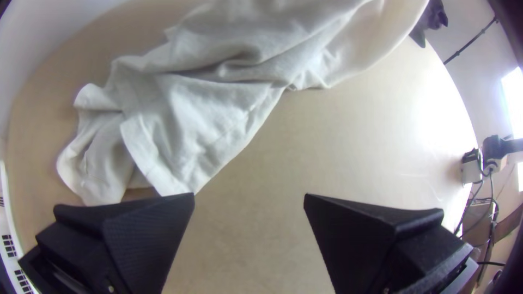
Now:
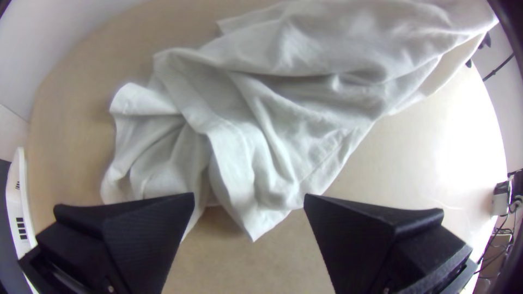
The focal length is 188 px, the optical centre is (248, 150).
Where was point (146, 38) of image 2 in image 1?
[109, 45]
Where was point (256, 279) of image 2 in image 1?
[203, 245]
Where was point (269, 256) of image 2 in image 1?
[211, 221]
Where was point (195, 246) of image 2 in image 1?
hidden
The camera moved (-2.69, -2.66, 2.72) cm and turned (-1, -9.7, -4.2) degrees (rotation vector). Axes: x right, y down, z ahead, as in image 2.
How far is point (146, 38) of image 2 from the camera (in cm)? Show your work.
In image 1: (109, 45)
Lens distortion: too large to triangulate
Depth by eye ≈ 19.2 cm
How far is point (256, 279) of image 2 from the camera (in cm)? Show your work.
In image 1: (203, 245)
Lens distortion: too large to triangulate
Depth by eye ≈ 13.0 cm
